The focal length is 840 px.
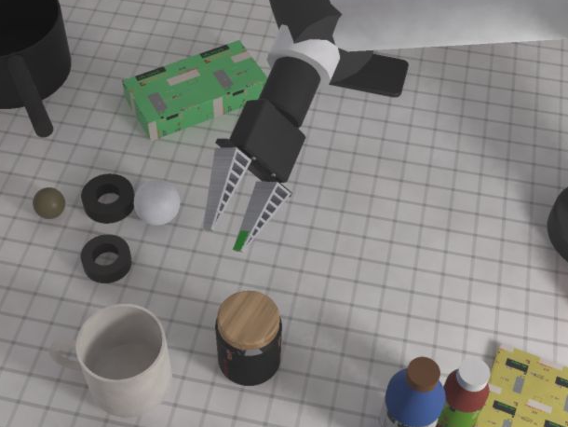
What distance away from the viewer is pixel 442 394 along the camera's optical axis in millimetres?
801

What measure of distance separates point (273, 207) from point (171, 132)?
0.959ft

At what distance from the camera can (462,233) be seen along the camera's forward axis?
1.060 m

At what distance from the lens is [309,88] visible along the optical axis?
92.2 cm

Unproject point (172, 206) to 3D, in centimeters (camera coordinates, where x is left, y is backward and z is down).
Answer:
(13.6, -102.6, -0.9)

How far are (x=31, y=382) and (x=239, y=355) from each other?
244mm

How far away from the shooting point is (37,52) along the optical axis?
1.123 metres

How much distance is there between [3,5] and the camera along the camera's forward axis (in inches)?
48.44

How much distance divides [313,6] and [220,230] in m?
0.302

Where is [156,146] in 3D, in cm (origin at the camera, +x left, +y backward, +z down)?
(17.1, -113.7, -9.0)

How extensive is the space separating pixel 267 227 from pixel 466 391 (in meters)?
0.346

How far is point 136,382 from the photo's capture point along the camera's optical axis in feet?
2.764

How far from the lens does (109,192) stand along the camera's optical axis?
42.73 inches

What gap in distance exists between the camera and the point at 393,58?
1239 millimetres

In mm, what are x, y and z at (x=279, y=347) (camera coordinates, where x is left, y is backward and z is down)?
(4, -899, 143)

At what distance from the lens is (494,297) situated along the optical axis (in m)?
1.004
